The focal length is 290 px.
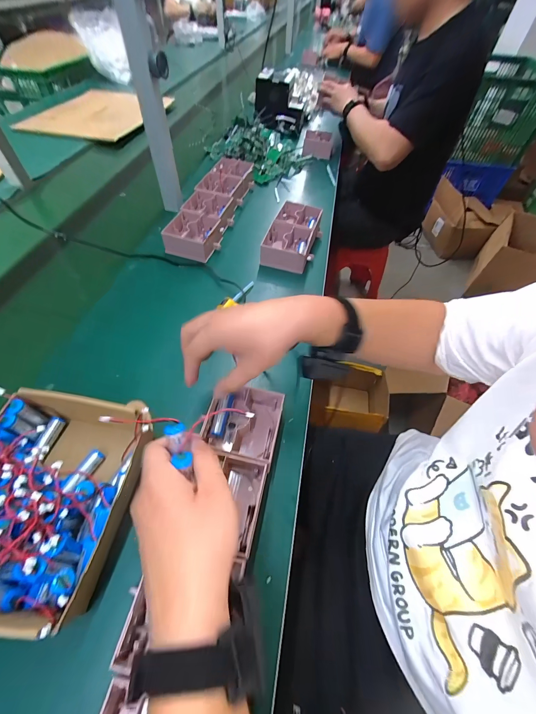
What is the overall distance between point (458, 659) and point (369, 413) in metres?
0.733

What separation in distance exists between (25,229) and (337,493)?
78.1 centimetres

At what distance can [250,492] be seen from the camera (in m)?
0.381

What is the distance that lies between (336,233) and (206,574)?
135.2 cm

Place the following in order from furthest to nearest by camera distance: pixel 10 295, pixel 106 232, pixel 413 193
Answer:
1. pixel 413 193
2. pixel 106 232
3. pixel 10 295

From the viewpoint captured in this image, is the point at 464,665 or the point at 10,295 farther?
the point at 10,295

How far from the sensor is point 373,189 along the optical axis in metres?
1.134

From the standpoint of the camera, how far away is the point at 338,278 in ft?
5.551

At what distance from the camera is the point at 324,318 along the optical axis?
0.328 metres

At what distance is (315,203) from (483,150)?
1474 mm

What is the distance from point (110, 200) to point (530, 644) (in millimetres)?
1080

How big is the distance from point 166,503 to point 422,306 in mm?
384

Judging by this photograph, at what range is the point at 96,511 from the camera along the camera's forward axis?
32.5 cm

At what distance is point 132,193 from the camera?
802 millimetres

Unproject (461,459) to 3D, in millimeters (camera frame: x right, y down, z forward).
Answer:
(238, 126, 354)

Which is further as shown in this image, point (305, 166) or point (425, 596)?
point (305, 166)

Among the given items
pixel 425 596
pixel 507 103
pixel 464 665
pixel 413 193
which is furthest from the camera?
pixel 507 103

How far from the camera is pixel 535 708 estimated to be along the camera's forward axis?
20.1cm

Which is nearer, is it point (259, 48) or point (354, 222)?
point (354, 222)

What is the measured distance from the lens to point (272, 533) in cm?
37.3

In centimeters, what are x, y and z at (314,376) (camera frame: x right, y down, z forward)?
(5.9, 2.4, 36.5)

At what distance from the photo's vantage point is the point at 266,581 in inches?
13.23

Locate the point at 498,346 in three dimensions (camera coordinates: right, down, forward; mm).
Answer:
(248, -12, 310)
